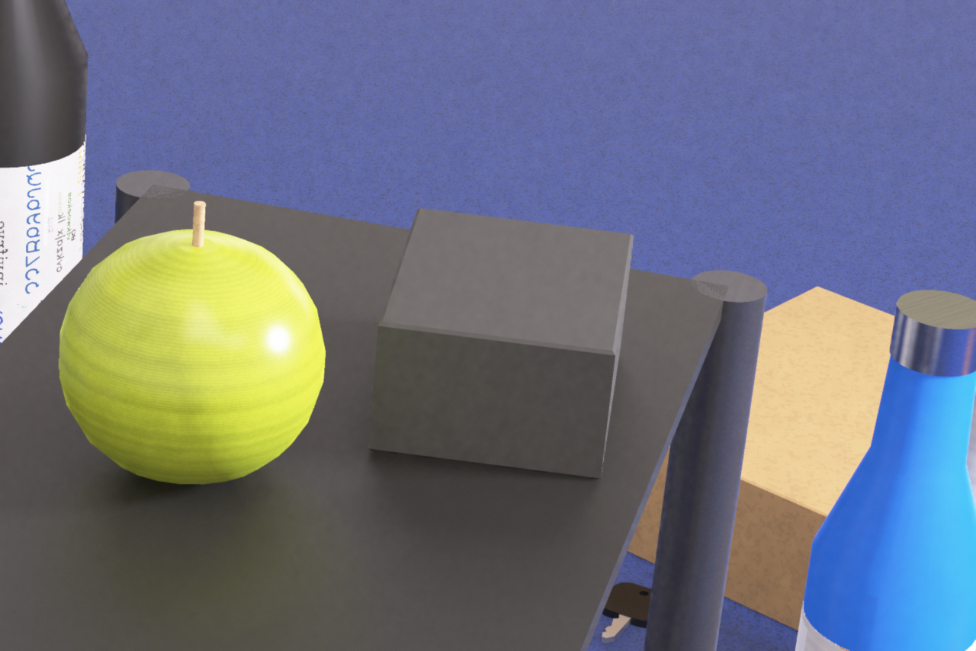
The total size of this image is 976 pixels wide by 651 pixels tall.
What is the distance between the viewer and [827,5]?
194.4cm

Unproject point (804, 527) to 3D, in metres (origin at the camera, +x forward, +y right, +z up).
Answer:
(1.169, 0.130, -0.083)

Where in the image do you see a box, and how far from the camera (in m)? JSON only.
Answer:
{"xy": [501, 344], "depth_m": 0.658}

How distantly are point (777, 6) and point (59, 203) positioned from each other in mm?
844

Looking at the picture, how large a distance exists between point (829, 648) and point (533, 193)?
2.190ft

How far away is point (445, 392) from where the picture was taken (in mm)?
665

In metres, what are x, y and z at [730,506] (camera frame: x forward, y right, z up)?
(0.801, 0.068, -0.051)

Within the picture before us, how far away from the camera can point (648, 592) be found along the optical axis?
119.8 centimetres

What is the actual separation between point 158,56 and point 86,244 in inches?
11.39

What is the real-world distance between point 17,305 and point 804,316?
1.215 ft

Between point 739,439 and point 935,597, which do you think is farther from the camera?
point 935,597

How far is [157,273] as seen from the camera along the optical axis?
2.056 feet

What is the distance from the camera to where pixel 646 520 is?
1.222m

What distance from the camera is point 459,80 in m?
1.748

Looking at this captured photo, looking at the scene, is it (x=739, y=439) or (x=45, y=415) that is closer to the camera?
(x=45, y=415)

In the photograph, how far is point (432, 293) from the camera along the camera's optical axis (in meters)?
0.676

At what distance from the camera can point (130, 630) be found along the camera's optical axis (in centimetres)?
59.2

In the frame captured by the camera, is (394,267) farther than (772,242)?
No
